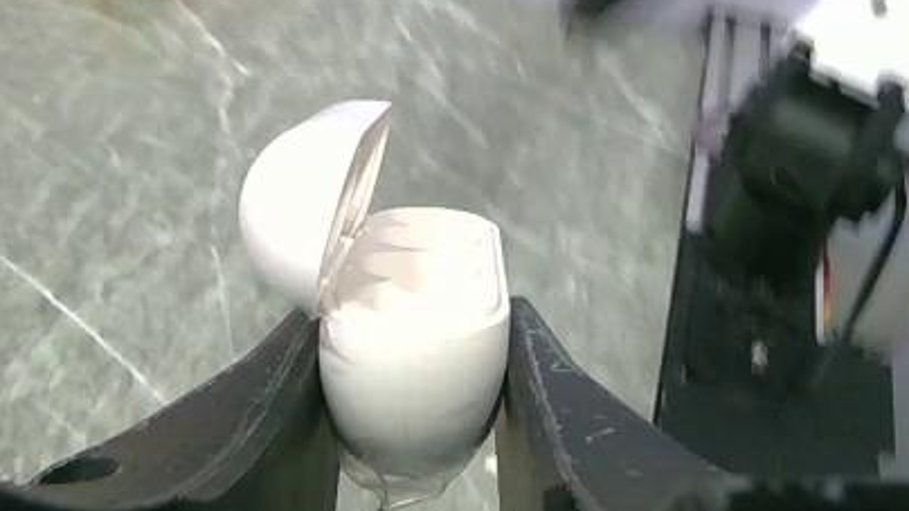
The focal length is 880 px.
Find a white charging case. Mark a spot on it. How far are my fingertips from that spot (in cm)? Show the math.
Where the fingertips would meet: at (425, 313), depth ≈ 14.9 cm
White charging case: at (406, 287), depth ≈ 11.4 cm
Forward = object depth - fingertip depth = 11.4 - 14.9 = -3.5 cm
Right of the fingertips ≈ -0.1 cm
Down from the fingertips ≈ -0.8 cm
Straight-line distance = sqrt(forward^2 + right^2 + down^2) = sqrt((-3.5)^2 + (-0.1)^2 + (-0.8)^2) = 3.6 cm
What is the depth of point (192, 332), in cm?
46.9
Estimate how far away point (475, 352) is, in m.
0.106
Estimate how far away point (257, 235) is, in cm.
10.5
